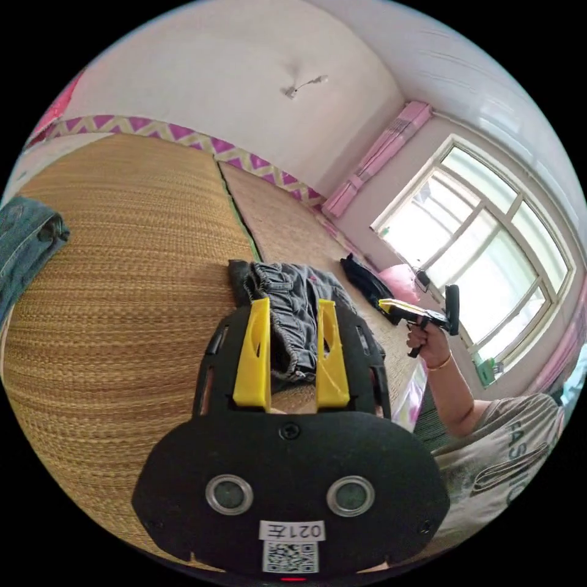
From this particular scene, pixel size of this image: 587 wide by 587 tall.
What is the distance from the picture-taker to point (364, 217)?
203.2 centimetres

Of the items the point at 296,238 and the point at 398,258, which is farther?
the point at 398,258

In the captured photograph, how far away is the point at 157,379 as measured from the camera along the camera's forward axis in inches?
6.48

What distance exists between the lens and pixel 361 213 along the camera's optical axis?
2048 mm

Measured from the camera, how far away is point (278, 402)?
0.827 feet

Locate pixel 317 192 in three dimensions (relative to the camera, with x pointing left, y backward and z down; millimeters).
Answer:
(-302, -2260, -1540)

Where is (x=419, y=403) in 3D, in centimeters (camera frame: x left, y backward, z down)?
(-53.4, -55.6, 46.4)

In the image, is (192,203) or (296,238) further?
(296,238)

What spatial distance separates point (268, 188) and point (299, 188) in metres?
0.86

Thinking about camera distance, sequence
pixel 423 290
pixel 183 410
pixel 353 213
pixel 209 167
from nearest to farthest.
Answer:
pixel 183 410 < pixel 209 167 < pixel 423 290 < pixel 353 213

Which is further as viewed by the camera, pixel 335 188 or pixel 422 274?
pixel 335 188

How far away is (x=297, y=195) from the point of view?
7.099 feet

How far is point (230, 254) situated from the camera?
0.43 metres

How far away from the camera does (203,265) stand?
0.34m

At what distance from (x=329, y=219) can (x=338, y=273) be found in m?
1.80

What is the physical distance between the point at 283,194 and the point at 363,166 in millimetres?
1218

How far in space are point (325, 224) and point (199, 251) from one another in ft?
5.77

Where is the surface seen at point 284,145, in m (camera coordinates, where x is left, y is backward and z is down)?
(0.144, -1.528, -1.746)

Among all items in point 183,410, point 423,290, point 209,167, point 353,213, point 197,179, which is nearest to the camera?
point 183,410

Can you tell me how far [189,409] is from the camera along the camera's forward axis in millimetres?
167

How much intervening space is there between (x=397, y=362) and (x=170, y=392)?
0.81 metres

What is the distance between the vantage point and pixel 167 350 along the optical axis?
0.20 m

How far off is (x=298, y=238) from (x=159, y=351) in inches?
32.34
